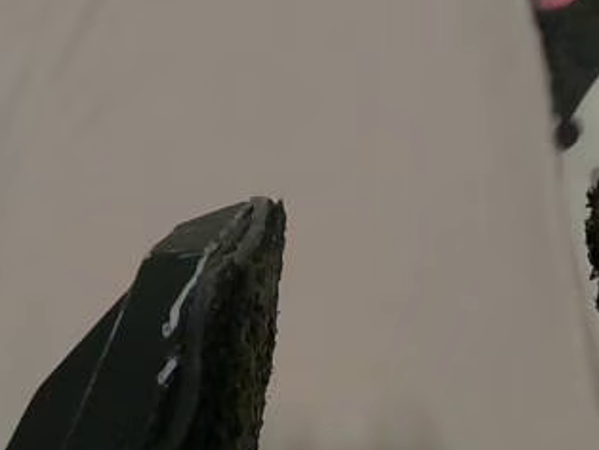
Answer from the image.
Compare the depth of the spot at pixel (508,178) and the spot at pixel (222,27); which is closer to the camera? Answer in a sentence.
Comparing the spot at pixel (508,178) and the spot at pixel (222,27), the smaller distance from the camera belongs to the spot at pixel (508,178).
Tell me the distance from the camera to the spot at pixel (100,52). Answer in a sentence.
Looking through the camera, the spot at pixel (100,52) is about 43.9 cm away.
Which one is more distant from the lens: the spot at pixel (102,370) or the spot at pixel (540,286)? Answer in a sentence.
Of the spot at pixel (102,370) and the spot at pixel (540,286), the more remote from the camera is the spot at pixel (540,286).
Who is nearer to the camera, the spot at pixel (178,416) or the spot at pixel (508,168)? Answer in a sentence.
Between the spot at pixel (178,416) and the spot at pixel (508,168), the lens is nearest to the spot at pixel (178,416).
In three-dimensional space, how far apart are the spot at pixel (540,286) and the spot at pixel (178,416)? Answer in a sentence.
distance from the spot at pixel (540,286) to the spot at pixel (178,416) is roughly 30.2 cm
